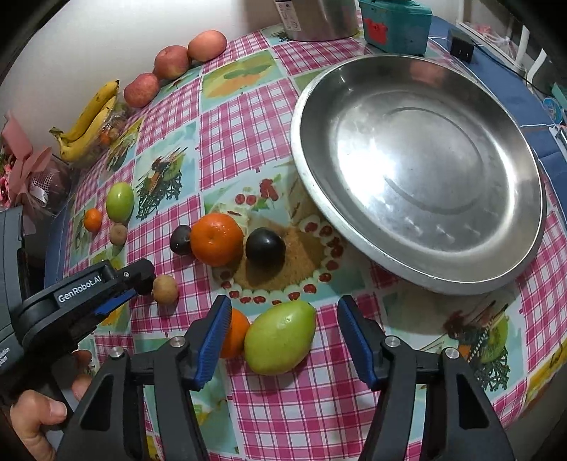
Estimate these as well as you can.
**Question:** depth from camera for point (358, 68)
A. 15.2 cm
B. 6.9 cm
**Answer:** A.

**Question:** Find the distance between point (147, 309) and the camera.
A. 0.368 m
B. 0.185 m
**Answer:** B.

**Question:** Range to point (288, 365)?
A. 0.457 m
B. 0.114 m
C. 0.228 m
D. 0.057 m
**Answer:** B.

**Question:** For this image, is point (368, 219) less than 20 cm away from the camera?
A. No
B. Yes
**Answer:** B.

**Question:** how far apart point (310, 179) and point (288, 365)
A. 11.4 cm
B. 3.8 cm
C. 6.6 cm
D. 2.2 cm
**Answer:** A.

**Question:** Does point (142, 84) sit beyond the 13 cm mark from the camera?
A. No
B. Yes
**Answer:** B.

